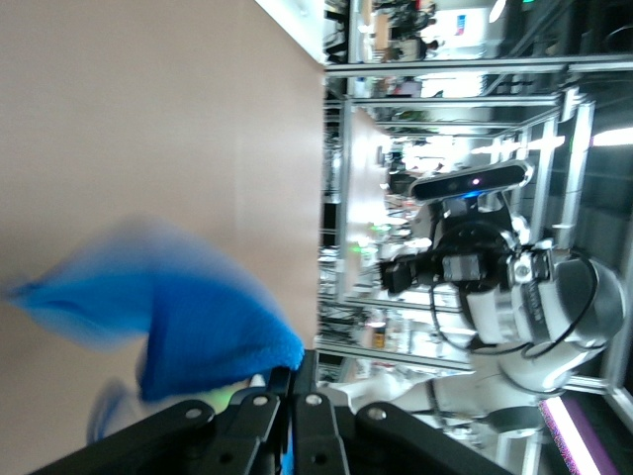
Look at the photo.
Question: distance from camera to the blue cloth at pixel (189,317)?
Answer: Roughly 170 mm.

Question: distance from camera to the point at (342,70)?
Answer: Roughly 1308 mm.

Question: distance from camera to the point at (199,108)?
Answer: Roughly 684 mm.

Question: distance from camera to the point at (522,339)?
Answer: Roughly 472 mm.

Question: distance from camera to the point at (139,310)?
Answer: Roughly 197 mm.

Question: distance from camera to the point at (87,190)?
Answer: Roughly 471 mm.

